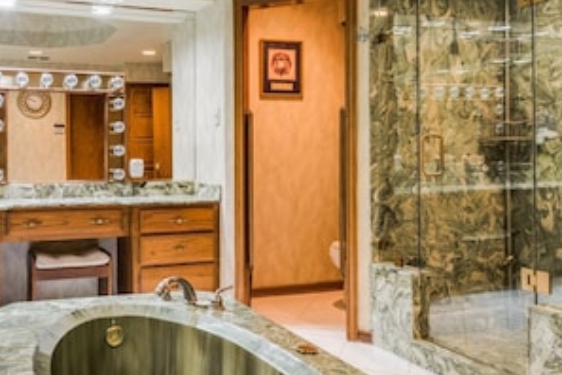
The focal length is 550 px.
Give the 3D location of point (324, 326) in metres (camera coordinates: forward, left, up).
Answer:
(3.73, -0.24, -0.89)

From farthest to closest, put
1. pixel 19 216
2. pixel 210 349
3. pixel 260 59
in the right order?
pixel 260 59
pixel 19 216
pixel 210 349

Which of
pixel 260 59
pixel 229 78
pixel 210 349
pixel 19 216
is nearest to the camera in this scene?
pixel 210 349

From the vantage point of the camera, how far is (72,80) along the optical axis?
3529mm

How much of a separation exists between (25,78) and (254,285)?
230 cm

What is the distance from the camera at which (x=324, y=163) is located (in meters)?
4.54

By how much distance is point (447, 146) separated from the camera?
12.4 feet

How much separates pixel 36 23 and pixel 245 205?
1.86m

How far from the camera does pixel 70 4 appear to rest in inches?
136

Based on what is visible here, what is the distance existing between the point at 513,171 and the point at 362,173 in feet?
3.46

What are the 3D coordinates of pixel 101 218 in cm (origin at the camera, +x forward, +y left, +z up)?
(329, 113, -20)

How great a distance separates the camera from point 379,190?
3.46 meters

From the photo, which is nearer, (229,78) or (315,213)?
(229,78)

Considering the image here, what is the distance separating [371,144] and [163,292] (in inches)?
66.3

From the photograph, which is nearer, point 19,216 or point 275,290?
point 19,216

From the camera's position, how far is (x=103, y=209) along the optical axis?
10.8ft

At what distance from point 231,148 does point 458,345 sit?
1.67 m

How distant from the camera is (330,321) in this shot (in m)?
3.85

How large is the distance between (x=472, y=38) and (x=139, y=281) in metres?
2.59

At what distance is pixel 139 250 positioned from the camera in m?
3.43

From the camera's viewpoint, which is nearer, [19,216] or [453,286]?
[19,216]

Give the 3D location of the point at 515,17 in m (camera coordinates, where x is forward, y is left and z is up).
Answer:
(3.57, -1.32, 1.01)

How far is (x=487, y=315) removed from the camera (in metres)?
3.53
